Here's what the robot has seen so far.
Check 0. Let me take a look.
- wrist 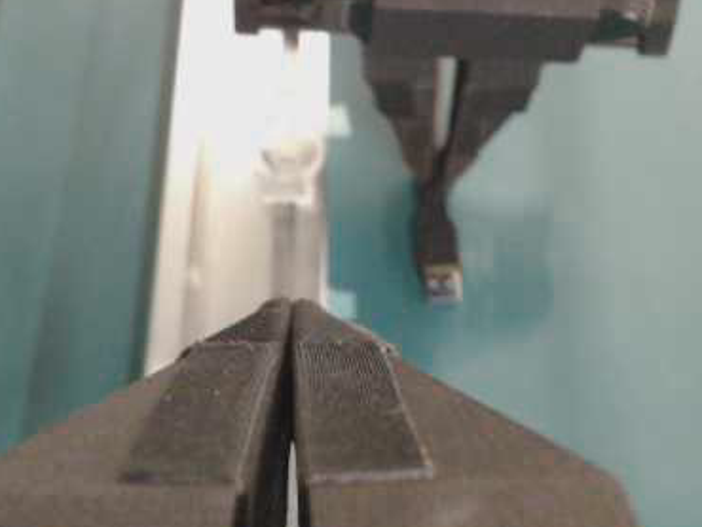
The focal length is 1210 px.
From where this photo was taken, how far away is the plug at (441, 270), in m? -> 0.446
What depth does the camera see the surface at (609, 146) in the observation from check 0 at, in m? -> 0.502
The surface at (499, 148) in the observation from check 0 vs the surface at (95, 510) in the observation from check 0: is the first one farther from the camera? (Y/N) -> Y
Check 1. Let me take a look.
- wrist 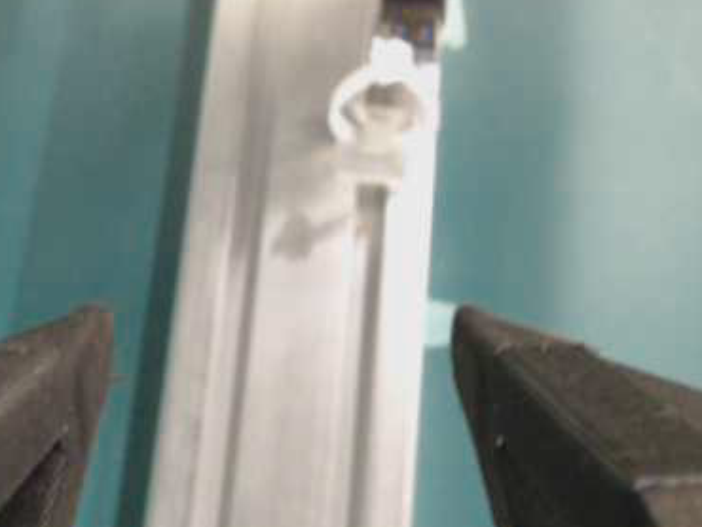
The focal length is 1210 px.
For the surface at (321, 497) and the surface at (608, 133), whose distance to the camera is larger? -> surface at (608, 133)
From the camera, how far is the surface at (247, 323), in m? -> 0.296
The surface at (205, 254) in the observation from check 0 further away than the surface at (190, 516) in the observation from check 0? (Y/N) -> Y
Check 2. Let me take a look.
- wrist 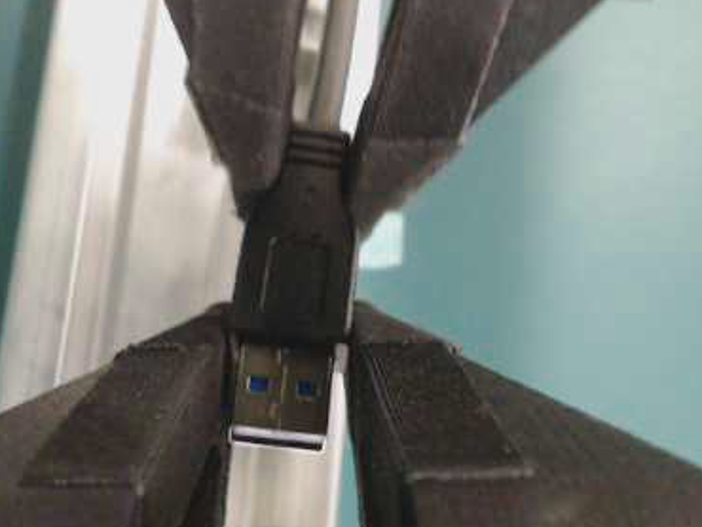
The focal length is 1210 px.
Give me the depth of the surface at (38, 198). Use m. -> 0.216
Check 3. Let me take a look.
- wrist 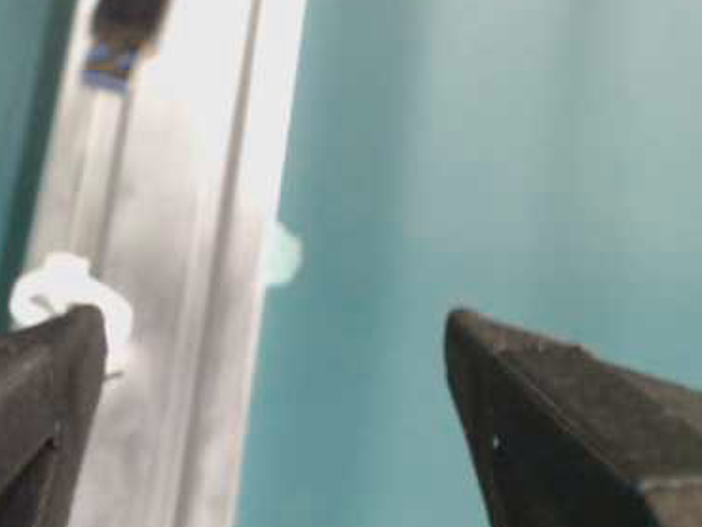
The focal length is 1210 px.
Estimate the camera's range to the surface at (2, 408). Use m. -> 0.110
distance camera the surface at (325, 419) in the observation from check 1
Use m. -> 0.289
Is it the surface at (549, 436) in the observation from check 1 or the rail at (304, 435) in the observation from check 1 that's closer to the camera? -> surface at (549, 436) in the observation from check 1
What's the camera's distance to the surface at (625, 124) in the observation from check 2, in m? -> 0.259
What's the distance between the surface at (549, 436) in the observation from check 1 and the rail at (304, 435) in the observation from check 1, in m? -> 0.183
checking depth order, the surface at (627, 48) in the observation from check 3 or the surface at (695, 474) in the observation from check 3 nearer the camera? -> surface at (695, 474) in the observation from check 3
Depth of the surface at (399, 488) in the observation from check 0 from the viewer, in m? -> 0.087
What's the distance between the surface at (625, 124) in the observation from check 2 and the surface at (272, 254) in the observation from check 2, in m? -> 0.124
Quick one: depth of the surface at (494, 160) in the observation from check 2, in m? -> 0.252
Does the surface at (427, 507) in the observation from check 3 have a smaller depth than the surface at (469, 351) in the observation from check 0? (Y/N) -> Y
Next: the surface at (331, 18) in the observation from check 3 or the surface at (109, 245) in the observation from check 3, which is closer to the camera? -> surface at (109, 245) in the observation from check 3
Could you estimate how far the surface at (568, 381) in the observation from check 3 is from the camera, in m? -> 0.114
